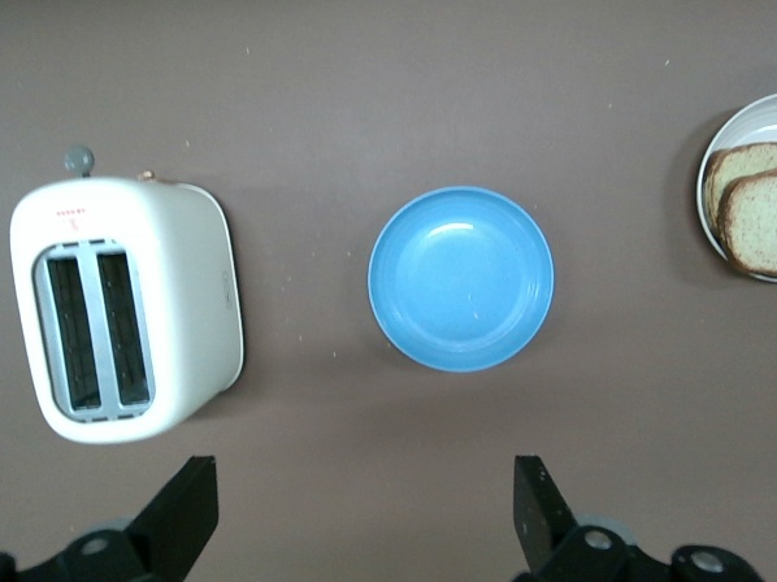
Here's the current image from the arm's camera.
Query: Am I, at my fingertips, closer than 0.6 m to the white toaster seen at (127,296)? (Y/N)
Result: Y.
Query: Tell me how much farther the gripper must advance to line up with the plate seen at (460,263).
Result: 39.3 cm.
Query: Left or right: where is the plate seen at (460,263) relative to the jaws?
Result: Right.
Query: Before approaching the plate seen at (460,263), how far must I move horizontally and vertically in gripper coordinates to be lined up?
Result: Right: 7.7 cm, up: 4.2 cm.
